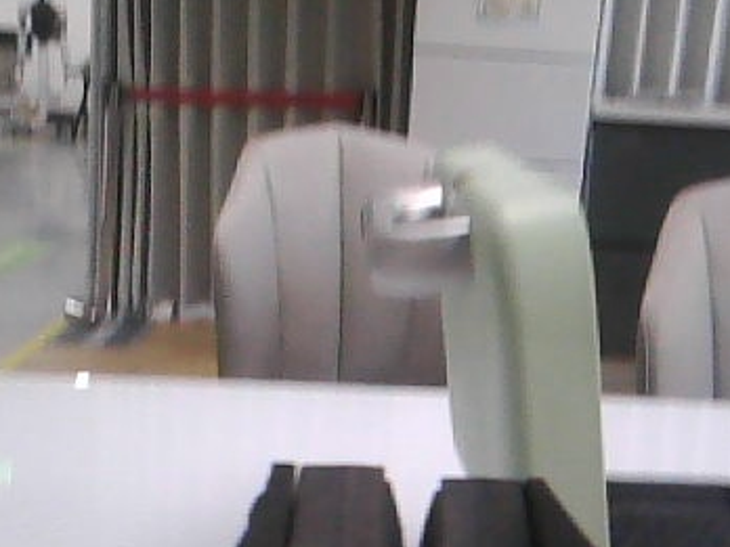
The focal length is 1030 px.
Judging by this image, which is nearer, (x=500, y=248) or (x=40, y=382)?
(x=500, y=248)

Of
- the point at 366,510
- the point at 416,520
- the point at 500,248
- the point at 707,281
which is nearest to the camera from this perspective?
the point at 366,510

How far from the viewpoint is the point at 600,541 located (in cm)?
33.2

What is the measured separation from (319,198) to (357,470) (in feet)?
5.419

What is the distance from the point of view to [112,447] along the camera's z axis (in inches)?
29.93

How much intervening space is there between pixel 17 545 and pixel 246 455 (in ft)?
0.611

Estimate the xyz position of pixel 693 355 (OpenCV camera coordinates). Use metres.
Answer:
(0.428, 0.107, 1.321)

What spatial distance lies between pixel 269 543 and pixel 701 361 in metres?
1.320

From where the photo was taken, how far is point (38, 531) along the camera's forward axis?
24.71 inches

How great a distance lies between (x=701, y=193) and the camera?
4.575 ft

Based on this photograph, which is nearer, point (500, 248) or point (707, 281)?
point (500, 248)

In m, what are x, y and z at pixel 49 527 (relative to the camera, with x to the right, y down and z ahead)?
(-0.191, 0.154, 0.634)

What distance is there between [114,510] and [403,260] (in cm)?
36.9

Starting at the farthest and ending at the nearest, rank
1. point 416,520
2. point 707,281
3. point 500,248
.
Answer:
point 707,281 > point 416,520 > point 500,248

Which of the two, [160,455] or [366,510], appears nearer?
[366,510]

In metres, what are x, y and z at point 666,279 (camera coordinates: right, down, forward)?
(0.390, 0.008, 1.316)

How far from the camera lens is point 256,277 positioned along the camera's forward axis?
1655 mm

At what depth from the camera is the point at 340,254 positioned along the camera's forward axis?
69.64 inches

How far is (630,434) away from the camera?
83.1 cm

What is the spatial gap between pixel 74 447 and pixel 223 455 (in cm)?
10.8

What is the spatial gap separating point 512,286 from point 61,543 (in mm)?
400

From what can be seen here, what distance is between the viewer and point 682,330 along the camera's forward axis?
51.55 inches

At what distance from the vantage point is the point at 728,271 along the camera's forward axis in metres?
1.365
